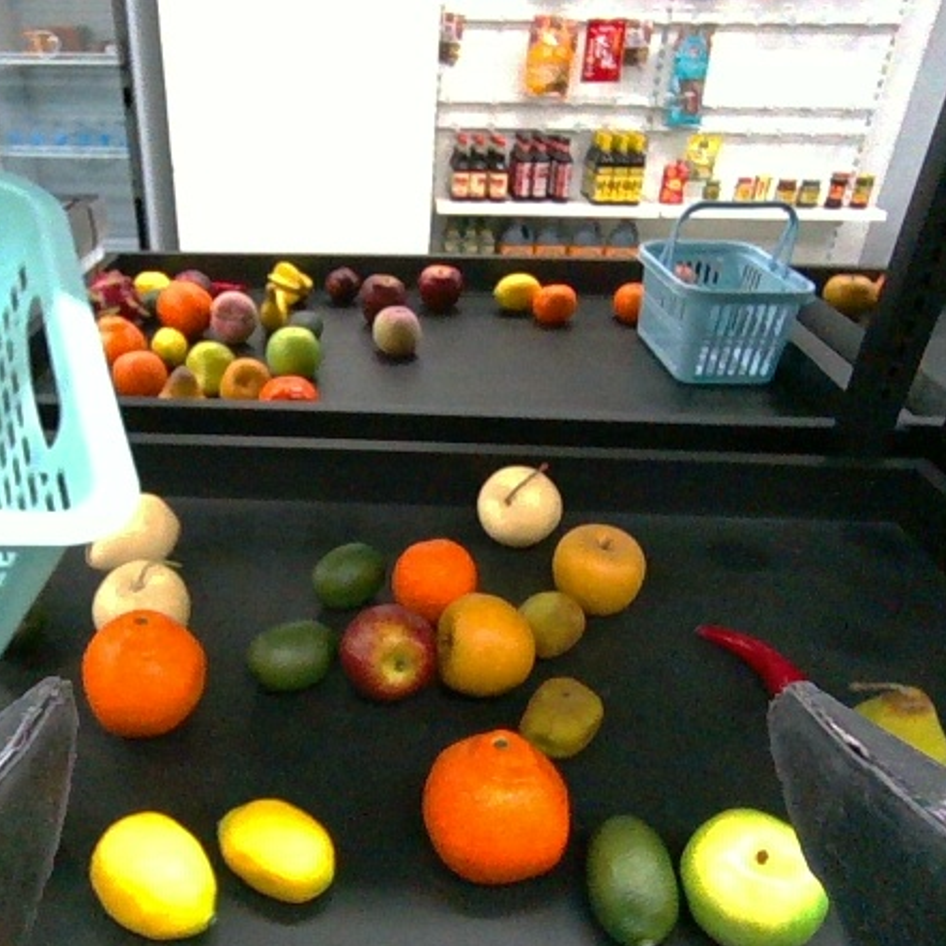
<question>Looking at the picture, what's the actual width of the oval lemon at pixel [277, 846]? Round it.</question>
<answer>6 cm</answer>
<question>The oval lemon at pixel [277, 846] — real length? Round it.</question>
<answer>8 cm</answer>
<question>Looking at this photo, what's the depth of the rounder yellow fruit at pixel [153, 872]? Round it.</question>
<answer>52 cm</answer>
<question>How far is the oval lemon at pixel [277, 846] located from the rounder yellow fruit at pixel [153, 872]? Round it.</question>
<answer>8 cm</answer>
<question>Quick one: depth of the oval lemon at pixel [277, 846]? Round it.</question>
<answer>54 cm</answer>
